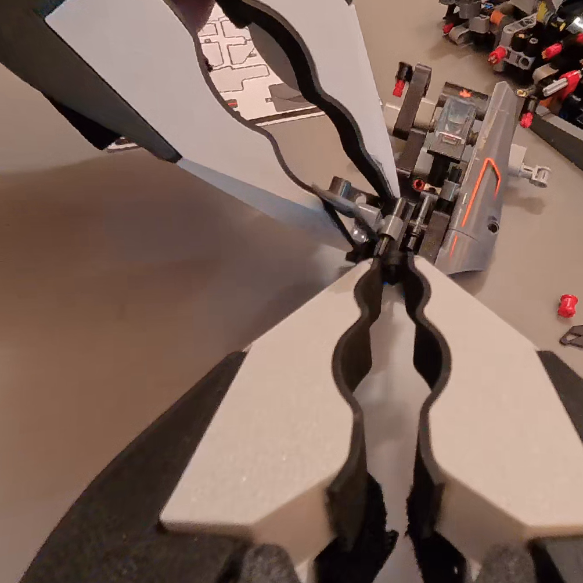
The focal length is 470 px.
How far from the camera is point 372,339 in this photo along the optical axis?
0.635 feet

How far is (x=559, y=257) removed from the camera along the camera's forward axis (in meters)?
0.201

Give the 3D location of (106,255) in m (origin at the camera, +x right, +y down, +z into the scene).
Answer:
(-0.079, -0.016, 0.236)

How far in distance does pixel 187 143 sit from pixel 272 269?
8.7 centimetres

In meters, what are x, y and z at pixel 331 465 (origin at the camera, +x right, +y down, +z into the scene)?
(0.007, 0.027, 0.071)

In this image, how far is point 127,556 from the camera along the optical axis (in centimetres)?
6.4

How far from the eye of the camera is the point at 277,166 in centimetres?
14.7

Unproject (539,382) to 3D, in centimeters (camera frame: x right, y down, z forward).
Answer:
(4.6, 1.7, 7.9)

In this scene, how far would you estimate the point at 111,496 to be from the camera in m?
0.073

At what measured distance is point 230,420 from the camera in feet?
0.270

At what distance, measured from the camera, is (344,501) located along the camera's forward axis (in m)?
0.070

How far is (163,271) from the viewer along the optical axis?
0.227m

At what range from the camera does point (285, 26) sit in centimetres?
13.8
